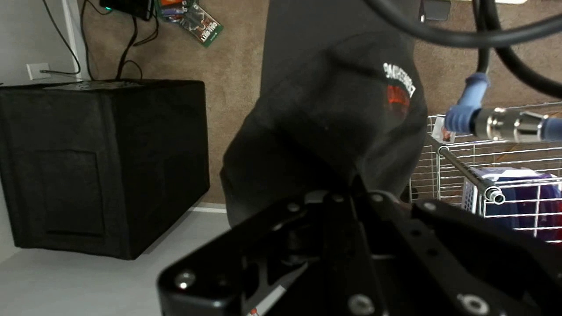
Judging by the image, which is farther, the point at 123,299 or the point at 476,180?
the point at 123,299

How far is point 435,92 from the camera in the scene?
153.1 centimetres

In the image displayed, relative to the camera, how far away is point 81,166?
111.4cm

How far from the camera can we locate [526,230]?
0.762 metres

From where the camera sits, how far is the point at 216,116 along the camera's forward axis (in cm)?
171.3

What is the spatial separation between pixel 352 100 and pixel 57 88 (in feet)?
4.026

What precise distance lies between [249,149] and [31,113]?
4.044 ft

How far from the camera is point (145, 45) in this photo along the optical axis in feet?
5.494

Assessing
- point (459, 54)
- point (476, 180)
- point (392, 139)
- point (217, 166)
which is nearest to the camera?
point (392, 139)

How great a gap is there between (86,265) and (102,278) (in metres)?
0.133

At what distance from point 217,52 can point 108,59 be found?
0.611 m

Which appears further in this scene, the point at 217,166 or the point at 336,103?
the point at 217,166

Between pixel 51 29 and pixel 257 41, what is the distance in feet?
3.215

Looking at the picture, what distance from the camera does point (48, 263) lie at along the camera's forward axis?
1.331m

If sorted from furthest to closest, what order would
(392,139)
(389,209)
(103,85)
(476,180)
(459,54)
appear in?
(459,54) > (103,85) > (476,180) > (392,139) > (389,209)

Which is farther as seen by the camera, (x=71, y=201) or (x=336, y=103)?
(x=71, y=201)

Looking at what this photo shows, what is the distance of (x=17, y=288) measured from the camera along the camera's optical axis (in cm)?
118.1

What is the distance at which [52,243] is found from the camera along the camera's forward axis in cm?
119.8

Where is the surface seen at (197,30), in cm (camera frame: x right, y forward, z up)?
(-42.0, 157.4, 62.7)

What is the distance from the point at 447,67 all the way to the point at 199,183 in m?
1.337

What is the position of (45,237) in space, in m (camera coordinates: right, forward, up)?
(-0.883, 1.198, -0.295)

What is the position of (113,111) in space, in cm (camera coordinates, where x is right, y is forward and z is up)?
(-53.9, 102.4, 14.9)

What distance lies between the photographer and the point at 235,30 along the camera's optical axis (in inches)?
62.33
